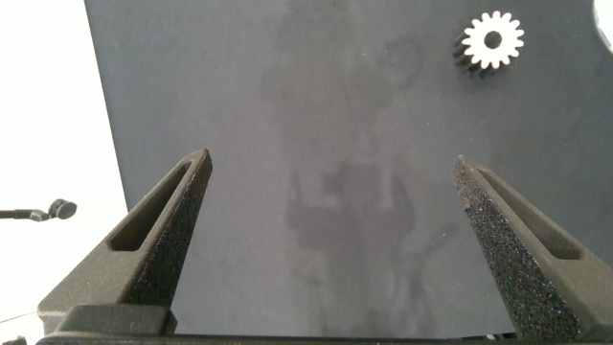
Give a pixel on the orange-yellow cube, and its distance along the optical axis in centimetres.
Not visible
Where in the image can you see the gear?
x=491, y=40
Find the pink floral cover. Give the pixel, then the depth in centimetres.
Not in this picture
